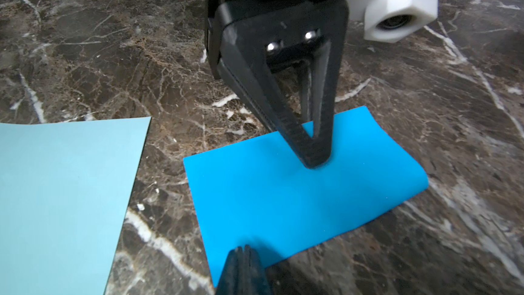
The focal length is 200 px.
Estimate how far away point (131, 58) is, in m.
0.20
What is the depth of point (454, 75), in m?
0.17
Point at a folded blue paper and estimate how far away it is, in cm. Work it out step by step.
Pixel: (266, 198)
Edges: (198, 222), (414, 159)
Span in pixels = sqrt((414 - 198)**2 + (222 - 159)**2) = 225 px
Real span ~ 12.3 cm
Distance = focal length * real span / span in pixels = 200 * 12.3 / 225 = 10.9 cm
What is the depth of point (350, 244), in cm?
10.3
